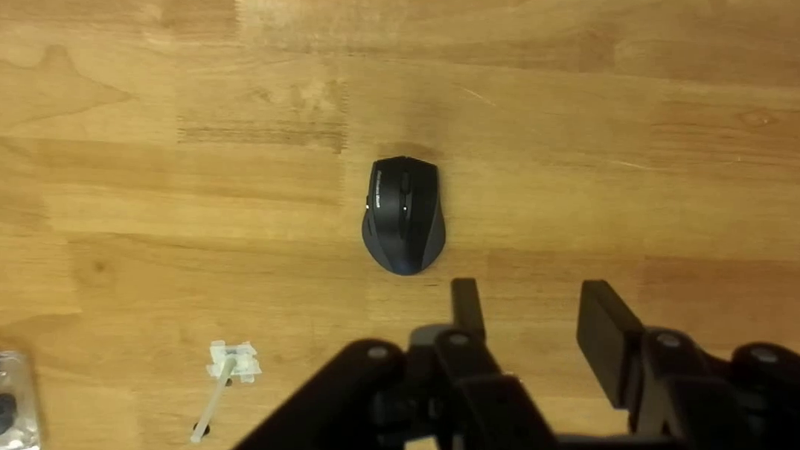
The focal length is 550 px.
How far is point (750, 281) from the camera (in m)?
0.516
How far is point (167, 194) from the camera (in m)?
0.458
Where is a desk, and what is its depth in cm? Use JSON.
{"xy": [731, 214], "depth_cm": 49.1}
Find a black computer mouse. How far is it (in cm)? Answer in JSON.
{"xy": [402, 220], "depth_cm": 45.0}
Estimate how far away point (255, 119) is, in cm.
44.1
